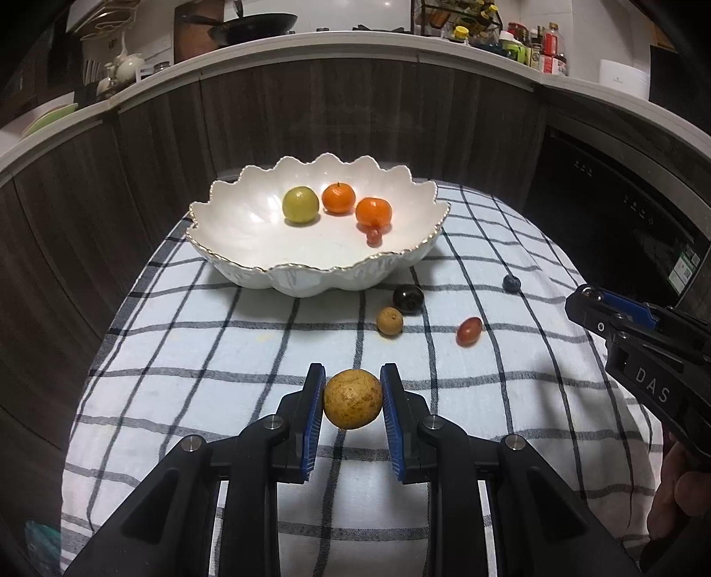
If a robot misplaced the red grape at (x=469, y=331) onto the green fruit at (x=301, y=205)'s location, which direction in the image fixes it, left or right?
right

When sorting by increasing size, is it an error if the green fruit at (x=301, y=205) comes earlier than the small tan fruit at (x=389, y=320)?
yes

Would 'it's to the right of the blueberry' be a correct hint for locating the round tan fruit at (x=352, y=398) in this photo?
no

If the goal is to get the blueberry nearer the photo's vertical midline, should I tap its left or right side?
right

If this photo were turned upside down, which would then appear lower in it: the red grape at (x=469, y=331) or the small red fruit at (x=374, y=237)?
the small red fruit

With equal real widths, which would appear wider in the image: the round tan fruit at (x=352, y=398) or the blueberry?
the round tan fruit

